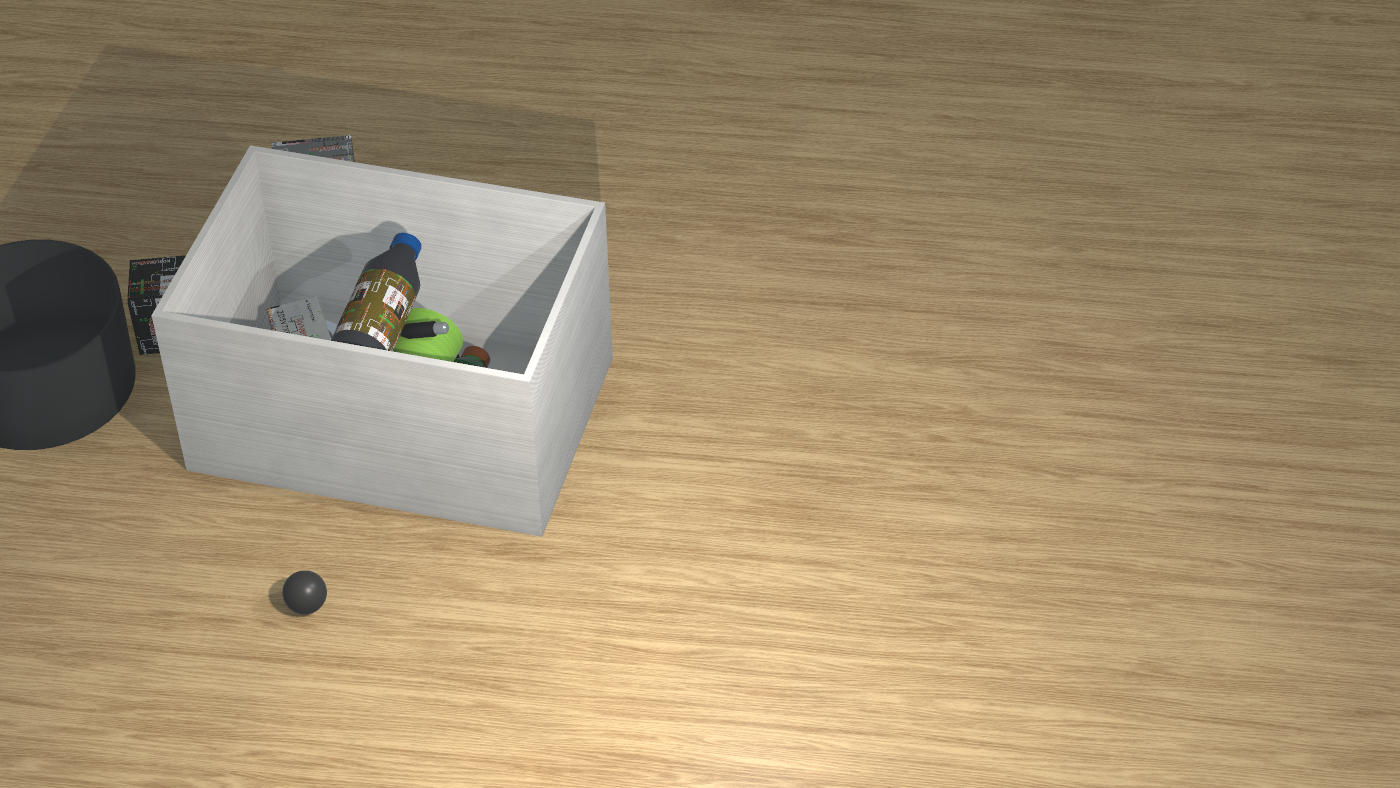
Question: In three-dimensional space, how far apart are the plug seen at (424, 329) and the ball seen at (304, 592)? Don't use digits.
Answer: One foot.

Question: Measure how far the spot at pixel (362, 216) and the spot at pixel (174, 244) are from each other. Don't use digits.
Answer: One foot.

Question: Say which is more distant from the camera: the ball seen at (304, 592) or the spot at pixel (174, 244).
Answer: The spot at pixel (174, 244).

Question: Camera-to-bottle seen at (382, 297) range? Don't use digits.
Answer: Eight feet.

